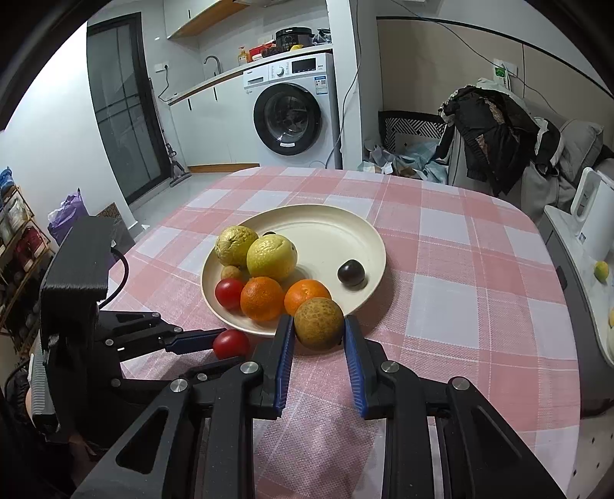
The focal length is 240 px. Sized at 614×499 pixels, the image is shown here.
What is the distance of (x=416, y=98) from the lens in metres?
1.222

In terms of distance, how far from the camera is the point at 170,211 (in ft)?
5.077

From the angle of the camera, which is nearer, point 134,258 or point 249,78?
point 134,258

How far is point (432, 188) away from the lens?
0.378 meters

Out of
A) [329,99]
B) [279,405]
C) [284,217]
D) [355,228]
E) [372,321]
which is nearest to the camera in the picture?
[279,405]

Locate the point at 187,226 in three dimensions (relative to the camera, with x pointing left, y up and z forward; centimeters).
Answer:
(23.6, 7.1, 37.3)

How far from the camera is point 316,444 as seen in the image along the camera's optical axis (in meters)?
0.131

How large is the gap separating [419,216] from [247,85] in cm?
147.0

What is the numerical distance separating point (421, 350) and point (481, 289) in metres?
0.104

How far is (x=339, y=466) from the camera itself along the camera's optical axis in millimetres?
116

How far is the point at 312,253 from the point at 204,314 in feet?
0.457

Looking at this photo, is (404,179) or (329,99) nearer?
(404,179)

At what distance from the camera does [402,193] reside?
371 mm

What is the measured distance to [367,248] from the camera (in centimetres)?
25.7

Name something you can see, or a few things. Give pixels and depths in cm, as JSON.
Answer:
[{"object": "round brown rough-skinned fruit", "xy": [319, 323], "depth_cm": 10.9}]

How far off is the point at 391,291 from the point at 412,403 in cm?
17.2

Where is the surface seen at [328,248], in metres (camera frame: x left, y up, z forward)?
(-0.011, 0.021, 0.274)

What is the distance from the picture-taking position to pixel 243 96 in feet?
4.268
